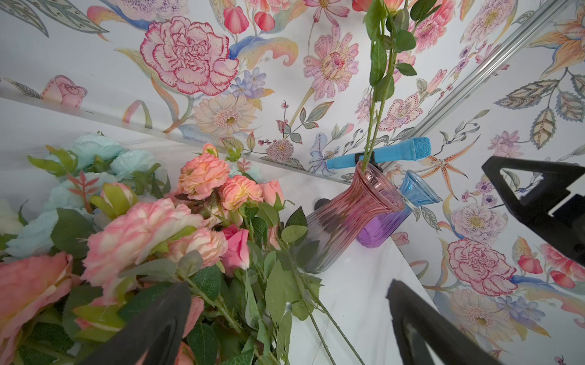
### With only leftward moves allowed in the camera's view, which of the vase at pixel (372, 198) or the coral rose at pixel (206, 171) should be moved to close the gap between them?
The vase

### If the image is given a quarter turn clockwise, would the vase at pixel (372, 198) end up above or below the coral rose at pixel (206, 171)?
Below

